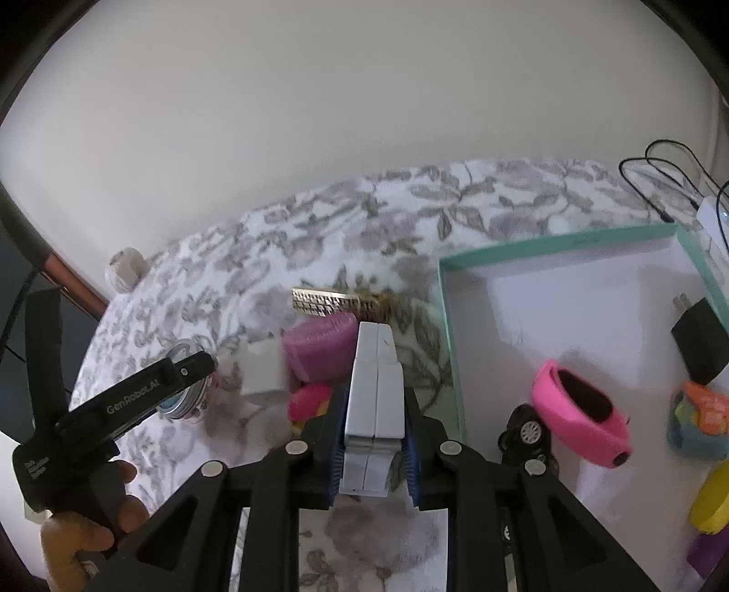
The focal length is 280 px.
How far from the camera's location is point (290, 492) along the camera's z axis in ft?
0.20

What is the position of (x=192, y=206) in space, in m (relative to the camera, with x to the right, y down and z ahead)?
(-0.356, -0.231, 0.449)

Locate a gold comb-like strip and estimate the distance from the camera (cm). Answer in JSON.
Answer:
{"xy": [337, 303], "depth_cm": 20.2}

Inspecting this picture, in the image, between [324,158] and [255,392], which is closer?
[255,392]

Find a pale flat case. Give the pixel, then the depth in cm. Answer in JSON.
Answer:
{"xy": [373, 364], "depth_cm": 12.1}

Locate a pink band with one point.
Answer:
[581,416]

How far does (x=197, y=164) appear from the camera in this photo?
1.200 ft

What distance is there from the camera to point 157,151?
33.5cm

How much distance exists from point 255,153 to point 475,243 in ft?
1.15

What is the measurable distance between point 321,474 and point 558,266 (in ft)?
0.64

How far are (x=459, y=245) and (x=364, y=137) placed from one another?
0.22 m

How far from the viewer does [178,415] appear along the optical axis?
0.17 m

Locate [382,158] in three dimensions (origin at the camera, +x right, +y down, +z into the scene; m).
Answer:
(0.017, -0.217, 0.330)

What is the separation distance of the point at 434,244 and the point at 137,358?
43.2 cm

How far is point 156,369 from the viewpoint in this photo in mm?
121

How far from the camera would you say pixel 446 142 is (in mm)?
296

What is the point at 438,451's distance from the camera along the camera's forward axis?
7.8cm

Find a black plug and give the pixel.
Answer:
[699, 339]

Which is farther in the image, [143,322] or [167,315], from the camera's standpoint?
[143,322]

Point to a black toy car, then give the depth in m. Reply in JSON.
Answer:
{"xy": [524, 432], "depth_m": 0.104}

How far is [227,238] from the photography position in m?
0.38

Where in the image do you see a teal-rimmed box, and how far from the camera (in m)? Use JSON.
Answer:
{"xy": [546, 248], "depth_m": 0.158}

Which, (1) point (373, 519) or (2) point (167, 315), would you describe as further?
(2) point (167, 315)
